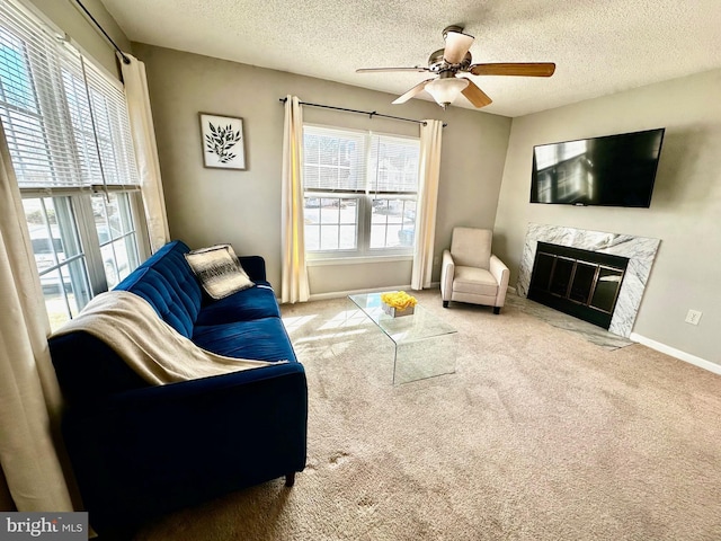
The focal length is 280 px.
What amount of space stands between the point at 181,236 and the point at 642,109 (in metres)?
4.59

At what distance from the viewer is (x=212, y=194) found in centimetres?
276

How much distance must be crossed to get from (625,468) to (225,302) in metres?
2.65

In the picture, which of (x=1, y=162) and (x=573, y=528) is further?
(x=573, y=528)

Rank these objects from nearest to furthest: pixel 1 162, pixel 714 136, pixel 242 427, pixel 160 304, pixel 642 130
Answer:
1. pixel 1 162
2. pixel 242 427
3. pixel 160 304
4. pixel 714 136
5. pixel 642 130

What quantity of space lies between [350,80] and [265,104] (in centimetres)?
91

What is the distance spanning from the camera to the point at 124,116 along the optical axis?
2.06 m

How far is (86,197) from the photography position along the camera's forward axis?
1.46 metres

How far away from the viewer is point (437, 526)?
1.15m

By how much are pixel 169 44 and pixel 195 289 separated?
207 centimetres

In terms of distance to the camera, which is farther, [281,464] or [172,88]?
[172,88]

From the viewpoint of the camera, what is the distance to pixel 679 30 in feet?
5.82

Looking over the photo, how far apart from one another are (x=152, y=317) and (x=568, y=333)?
3.50 m

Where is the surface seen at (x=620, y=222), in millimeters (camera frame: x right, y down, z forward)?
(2654, -489, 2844)

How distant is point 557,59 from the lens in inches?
88.0

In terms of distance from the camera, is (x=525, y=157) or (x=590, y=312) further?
(x=525, y=157)

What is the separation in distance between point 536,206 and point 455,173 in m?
1.12

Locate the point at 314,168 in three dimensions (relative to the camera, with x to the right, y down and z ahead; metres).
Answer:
(-0.50, -1.11, 3.03)

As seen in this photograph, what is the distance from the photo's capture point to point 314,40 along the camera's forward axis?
212 cm

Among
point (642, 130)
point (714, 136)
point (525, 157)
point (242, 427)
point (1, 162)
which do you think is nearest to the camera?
point (1, 162)

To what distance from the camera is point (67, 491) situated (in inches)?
35.4

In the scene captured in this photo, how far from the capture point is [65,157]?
50.9 inches

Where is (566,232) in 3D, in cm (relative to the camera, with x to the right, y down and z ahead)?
(244, -45, 330)
